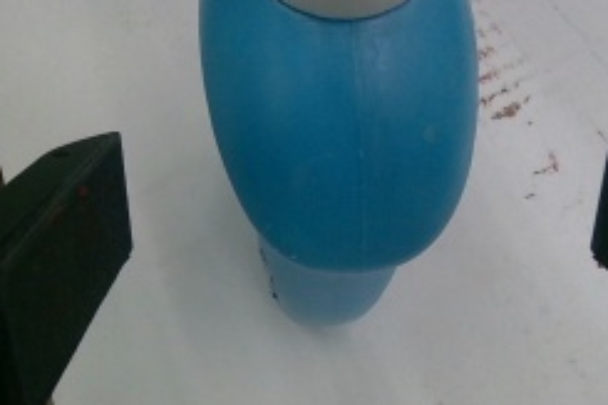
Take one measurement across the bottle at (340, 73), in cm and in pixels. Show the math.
Physical size ≈ 4.8 cm
Opposite edges: (204, 81), (474, 67)
Size in the image = √((474 - 204)² + (81 - 67)²) = 270 px
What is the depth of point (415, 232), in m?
0.096
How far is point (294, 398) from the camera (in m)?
0.217
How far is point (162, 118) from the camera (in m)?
0.269
